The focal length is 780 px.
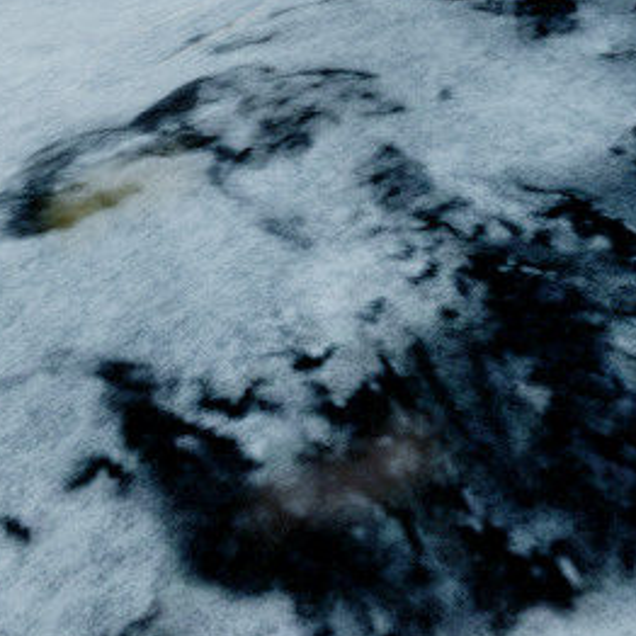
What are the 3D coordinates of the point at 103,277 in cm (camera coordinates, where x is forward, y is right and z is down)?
(172, -49, -9)

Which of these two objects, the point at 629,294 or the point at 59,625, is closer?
the point at 59,625

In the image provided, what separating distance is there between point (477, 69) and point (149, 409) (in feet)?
5.29

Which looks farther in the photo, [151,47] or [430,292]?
[151,47]

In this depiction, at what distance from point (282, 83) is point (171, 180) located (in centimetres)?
63

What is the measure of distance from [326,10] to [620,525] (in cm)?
236

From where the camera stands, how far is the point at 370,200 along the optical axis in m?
1.86

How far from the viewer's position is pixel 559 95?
2280 millimetres

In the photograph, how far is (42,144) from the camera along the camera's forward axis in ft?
7.77

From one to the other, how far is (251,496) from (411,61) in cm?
173

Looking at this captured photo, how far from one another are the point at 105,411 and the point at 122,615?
42 cm

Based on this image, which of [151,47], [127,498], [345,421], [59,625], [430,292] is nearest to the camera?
[59,625]

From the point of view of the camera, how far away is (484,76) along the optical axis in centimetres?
240

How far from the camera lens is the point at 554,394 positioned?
54.9 inches

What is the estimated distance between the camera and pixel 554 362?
1448mm

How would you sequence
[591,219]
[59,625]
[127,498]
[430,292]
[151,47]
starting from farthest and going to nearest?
1. [151,47]
2. [591,219]
3. [430,292]
4. [127,498]
5. [59,625]

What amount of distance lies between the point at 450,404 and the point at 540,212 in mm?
643

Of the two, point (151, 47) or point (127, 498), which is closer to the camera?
point (127, 498)

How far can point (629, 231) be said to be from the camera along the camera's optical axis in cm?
176

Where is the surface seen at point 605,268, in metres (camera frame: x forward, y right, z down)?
(1.66, 0.57, -0.10)

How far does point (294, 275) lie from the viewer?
1639 mm

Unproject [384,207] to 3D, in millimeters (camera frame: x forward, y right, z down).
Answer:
(1826, 142, -255)

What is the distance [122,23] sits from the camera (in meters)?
3.68
